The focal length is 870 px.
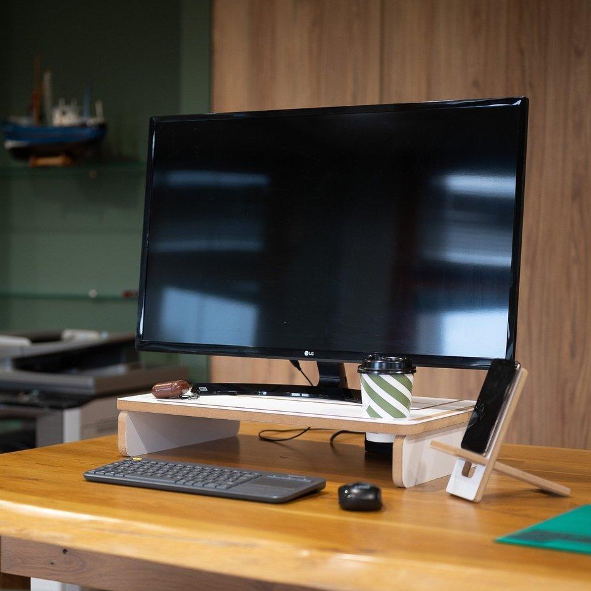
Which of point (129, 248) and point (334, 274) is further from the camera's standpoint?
point (129, 248)

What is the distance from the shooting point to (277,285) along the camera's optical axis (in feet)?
5.05

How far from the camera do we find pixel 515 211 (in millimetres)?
1365

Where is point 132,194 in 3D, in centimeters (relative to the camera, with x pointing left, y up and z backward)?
(62, 39, -333)

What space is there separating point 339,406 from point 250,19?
62.3 inches

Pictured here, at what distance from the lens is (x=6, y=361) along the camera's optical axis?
8.64 ft

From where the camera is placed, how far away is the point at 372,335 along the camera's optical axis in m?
1.45

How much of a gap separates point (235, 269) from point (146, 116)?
6.15 feet

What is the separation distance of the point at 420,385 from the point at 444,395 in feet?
0.23

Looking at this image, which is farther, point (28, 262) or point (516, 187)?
point (28, 262)

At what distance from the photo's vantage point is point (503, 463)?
54.6 inches

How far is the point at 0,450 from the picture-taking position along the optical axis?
2334 mm

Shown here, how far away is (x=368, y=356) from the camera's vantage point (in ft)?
4.73

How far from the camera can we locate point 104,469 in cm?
132

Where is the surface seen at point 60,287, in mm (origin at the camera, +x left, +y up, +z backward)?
(941, 33, -3494)

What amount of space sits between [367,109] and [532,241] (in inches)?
37.7

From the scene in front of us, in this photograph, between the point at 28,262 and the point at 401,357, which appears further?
the point at 28,262

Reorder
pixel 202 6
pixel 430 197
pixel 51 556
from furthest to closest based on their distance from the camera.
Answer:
1. pixel 202 6
2. pixel 430 197
3. pixel 51 556

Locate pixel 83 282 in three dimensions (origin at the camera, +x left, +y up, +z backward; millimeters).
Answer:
(836, 50, -3436)

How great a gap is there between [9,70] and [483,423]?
9.72ft

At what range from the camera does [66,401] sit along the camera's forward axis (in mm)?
2399

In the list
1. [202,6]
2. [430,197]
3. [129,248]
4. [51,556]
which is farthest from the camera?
[129,248]

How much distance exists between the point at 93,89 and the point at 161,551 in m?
2.68
